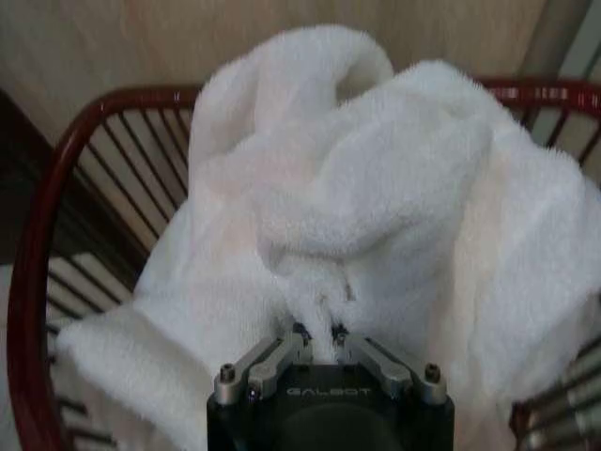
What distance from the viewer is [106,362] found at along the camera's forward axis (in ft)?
0.610

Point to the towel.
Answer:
(376, 178)
